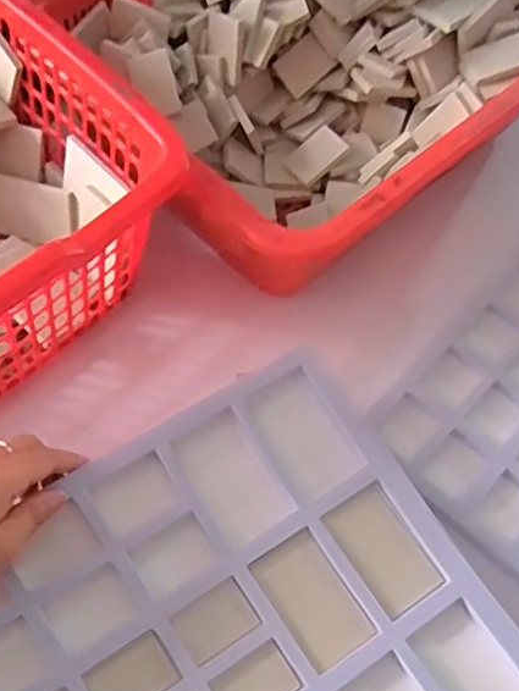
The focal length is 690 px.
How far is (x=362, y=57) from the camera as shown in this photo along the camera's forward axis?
0.670m

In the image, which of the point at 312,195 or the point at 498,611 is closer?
the point at 498,611

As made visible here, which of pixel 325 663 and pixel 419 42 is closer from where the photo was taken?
pixel 325 663

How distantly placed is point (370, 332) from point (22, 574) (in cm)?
35.9

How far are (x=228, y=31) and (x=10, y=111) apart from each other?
20.6cm

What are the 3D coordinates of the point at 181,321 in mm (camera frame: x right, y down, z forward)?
(-71, -20, 624)

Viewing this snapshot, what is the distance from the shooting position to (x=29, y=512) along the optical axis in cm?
42.6

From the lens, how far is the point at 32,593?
0.429m

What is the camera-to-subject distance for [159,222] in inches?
25.16

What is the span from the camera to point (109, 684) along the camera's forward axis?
0.417m

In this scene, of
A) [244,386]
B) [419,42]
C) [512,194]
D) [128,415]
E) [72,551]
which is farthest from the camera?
[512,194]

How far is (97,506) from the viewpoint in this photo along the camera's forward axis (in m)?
0.457

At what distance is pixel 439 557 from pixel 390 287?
0.266 m

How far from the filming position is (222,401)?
0.502 m

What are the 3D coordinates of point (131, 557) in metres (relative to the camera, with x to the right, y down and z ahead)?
(-0.087, 0.144, 0.449)

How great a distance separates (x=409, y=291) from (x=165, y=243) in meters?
0.231

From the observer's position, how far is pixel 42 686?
40.9 cm

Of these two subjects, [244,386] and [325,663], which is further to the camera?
[244,386]

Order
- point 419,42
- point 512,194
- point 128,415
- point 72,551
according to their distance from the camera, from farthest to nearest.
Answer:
point 512,194 > point 419,42 > point 128,415 > point 72,551

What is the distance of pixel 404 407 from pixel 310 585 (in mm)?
190

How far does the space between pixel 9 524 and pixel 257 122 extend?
1.509 ft

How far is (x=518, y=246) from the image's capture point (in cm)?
70.4

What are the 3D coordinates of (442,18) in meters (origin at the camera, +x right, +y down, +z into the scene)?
(0.158, -0.278, 0.650)
